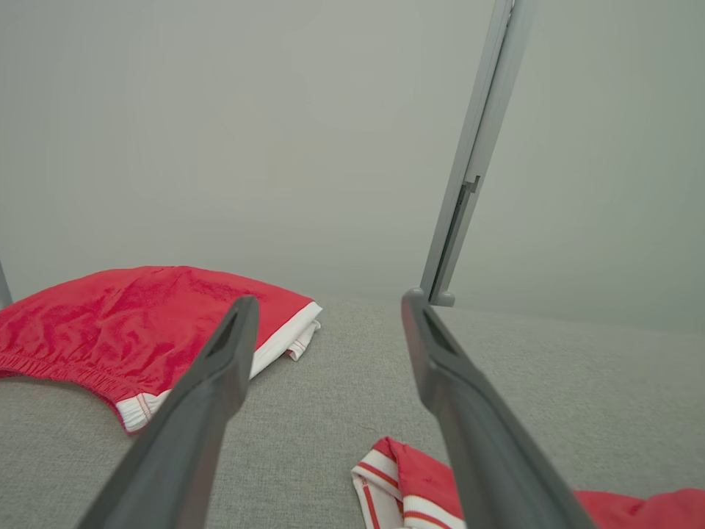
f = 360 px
Give me the depth of the point at x=537, y=171. I need it in centimetres. Return JSON. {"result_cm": 73.7}
Estimate how far from the lens the point at x=461, y=235 is. I need it in centimetres. Return JSON. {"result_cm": 79.0}
For my depth test, please say which of the point at x=701, y=309 and the point at x=700, y=81 is the farther object. Return JSON. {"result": "point at x=701, y=309"}
